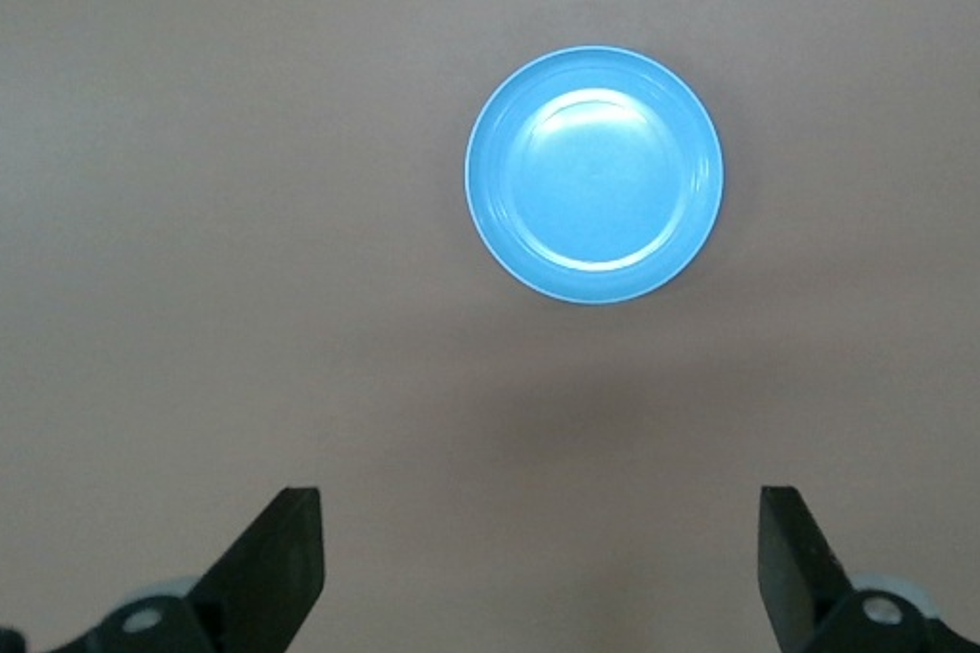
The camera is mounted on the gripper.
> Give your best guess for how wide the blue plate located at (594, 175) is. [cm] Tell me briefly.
The breadth of the blue plate located at (594, 175) is about 20.0 cm.
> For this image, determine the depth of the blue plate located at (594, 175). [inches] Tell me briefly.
The z-distance from the camera to the blue plate located at (594, 175) is 23.0 in.
